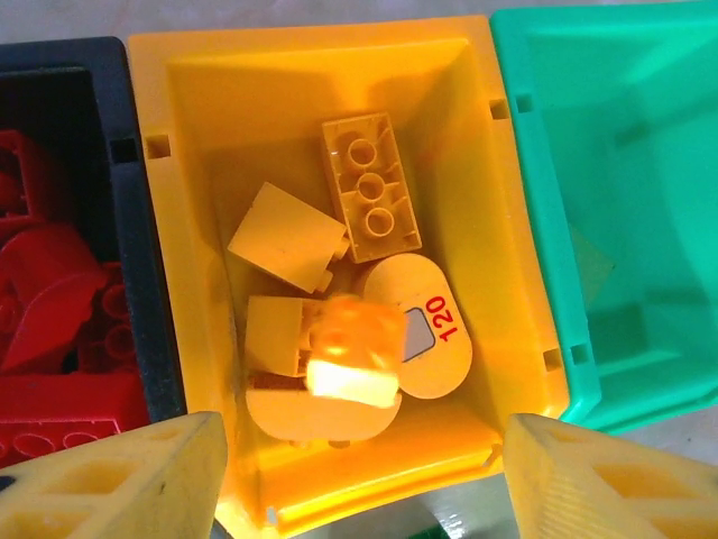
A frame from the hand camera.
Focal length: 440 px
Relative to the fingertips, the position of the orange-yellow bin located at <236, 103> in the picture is higher.
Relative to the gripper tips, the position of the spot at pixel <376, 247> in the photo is higher.
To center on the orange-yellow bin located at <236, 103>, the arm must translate left.
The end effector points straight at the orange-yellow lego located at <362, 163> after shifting 2mm to the left and 17mm up.
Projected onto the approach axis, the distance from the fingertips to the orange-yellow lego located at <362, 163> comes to 130mm.
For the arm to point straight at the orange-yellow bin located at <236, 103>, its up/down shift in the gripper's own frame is 47mm up.
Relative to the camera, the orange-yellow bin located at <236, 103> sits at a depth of 163mm.
